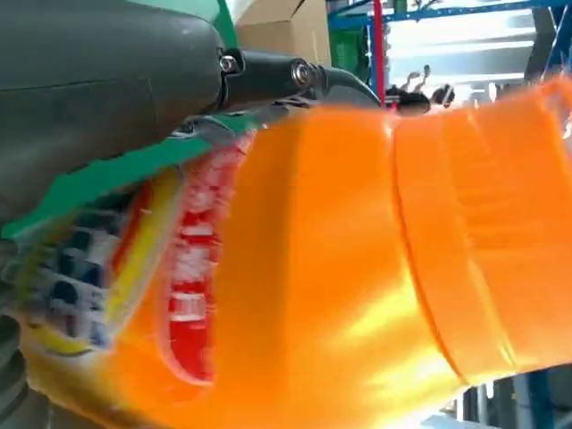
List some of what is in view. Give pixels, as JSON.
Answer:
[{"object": "orange bottle", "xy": [395, 258]}]

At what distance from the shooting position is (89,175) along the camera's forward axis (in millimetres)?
409

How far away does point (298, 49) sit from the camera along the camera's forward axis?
678 millimetres

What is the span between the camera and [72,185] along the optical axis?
391 mm

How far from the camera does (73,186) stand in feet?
1.29
